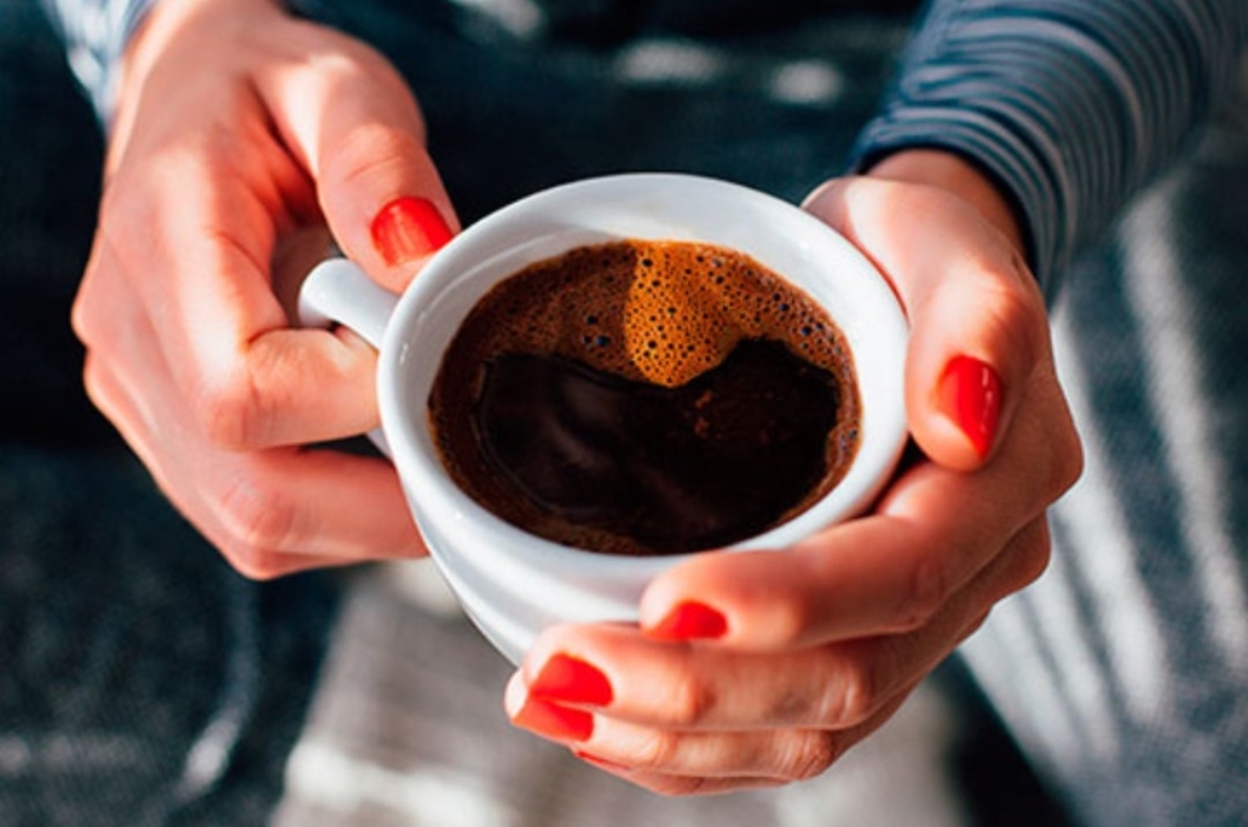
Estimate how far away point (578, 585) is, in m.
0.315
